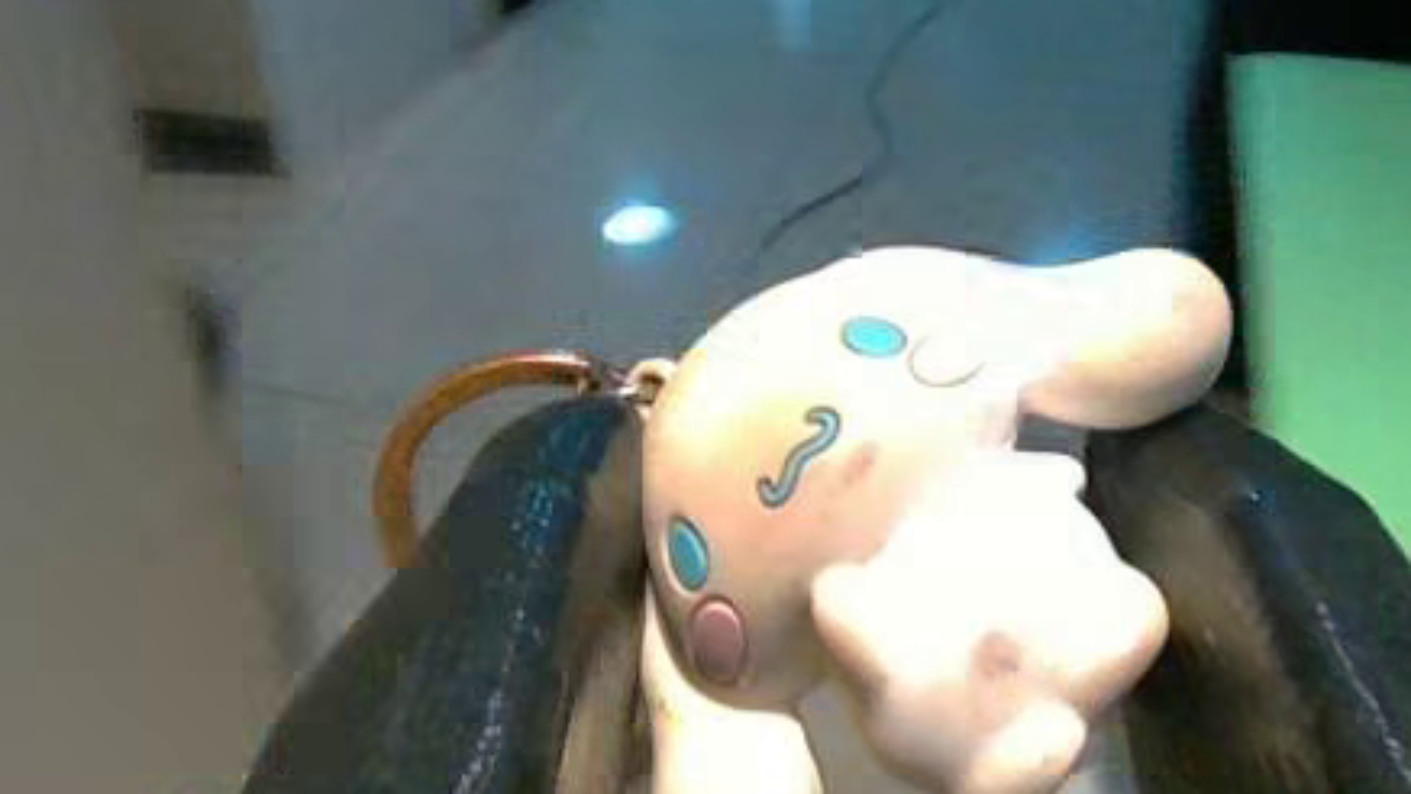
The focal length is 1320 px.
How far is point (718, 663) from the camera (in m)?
0.09
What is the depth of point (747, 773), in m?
0.09
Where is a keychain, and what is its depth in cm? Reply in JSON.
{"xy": [857, 527], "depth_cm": 8.4}
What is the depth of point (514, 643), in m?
0.07
